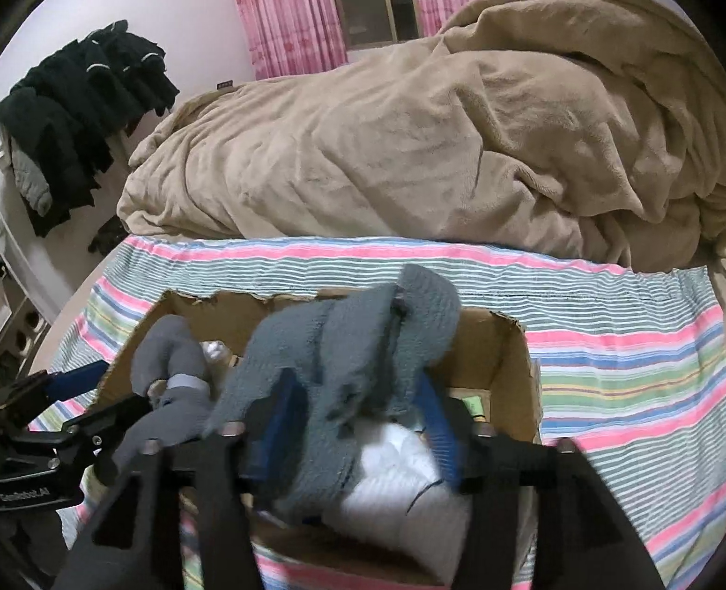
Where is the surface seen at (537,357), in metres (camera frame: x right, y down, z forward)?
(0.124, 0.044, 0.176)

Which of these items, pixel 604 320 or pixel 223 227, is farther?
pixel 223 227

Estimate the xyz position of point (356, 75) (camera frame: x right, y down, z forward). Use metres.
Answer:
(-0.009, -0.362, 0.375)

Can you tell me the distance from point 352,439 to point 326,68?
8.948 ft

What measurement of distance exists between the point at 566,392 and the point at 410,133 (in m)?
0.244

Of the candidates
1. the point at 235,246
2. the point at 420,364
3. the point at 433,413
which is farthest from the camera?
the point at 235,246

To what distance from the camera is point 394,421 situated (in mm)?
110

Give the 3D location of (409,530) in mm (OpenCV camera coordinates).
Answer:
(15, 76, 69)

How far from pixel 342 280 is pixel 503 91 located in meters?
0.238

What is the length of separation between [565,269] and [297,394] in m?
0.245

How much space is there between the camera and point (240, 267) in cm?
28.8

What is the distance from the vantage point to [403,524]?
0.072 m

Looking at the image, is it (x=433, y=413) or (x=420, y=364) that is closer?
(x=433, y=413)

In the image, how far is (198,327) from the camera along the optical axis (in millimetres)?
209

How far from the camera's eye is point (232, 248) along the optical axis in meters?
0.307

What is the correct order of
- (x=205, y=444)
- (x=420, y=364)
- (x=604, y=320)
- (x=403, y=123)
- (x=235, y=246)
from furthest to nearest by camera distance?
(x=235, y=246)
(x=403, y=123)
(x=604, y=320)
(x=420, y=364)
(x=205, y=444)

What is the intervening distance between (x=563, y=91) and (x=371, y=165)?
0.676 ft

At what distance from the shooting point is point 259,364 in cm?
12.7

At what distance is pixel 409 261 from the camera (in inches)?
9.63

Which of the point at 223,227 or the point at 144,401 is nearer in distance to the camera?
the point at 144,401

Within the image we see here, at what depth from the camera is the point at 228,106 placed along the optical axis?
0.476 meters

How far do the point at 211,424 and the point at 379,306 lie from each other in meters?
0.090

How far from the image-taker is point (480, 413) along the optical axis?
15.5 centimetres
